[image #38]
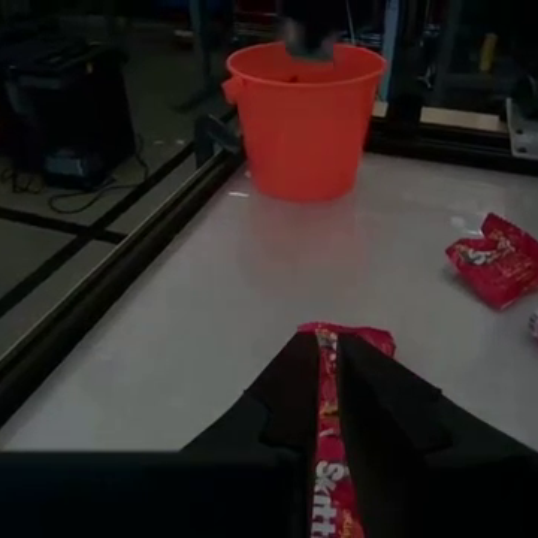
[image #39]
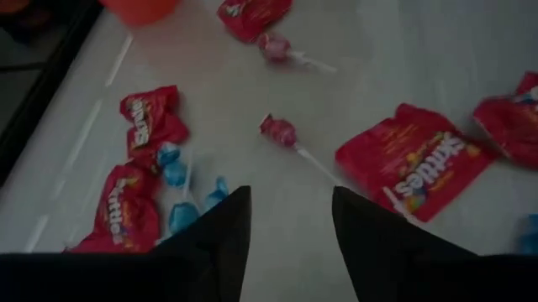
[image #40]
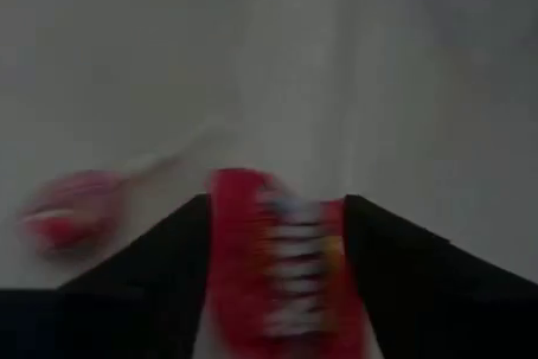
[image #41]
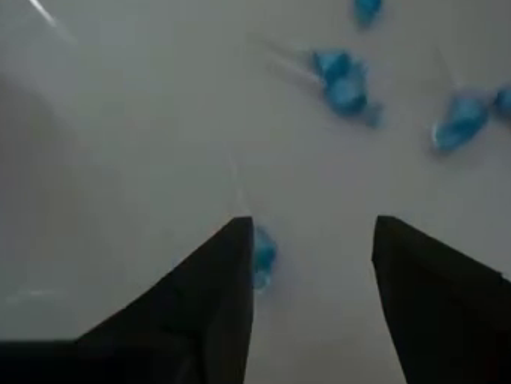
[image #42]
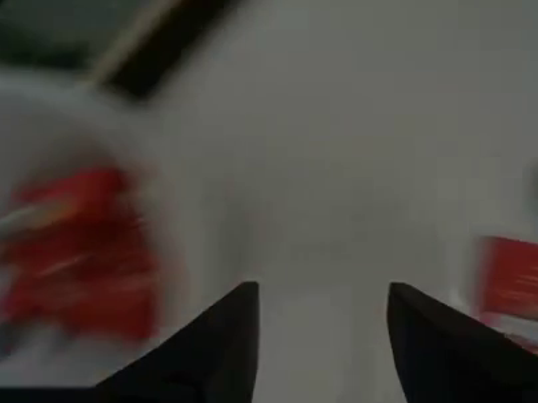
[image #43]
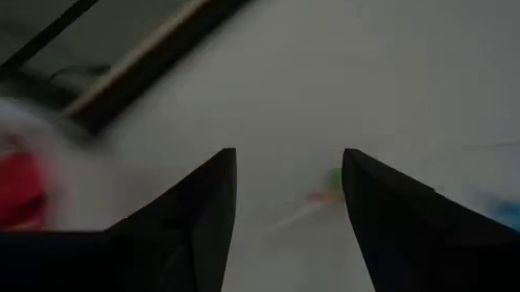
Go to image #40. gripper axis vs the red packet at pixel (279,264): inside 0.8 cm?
No.

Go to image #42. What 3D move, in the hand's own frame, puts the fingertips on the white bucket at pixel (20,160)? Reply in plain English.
14.1 cm left, 1.7 cm up and 10.8 cm forward in the hand's frame.

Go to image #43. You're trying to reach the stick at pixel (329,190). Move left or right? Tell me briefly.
Right for the stick at pixel (329,190).

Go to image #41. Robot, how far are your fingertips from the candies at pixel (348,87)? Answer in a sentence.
Distance is 20.6 cm.

